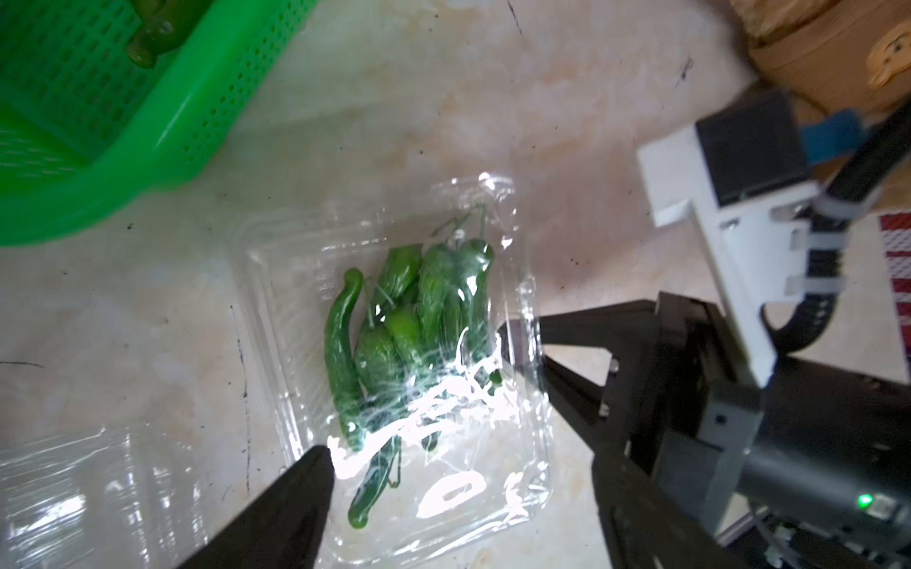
| finger alignment to the green basket located at (x=140, y=123) | 0.111 m to the left, 0.084 m up. |
| gripper lateral delta to the container located at (x=476, y=487) | 0.014 m to the right. |
| wrist-cam vertical offset from the gripper's centerline to the container located at (x=476, y=487) | 0.159 m down. |
| the container located at (x=476, y=487) approach depth from the fingertips | 0.092 m. |
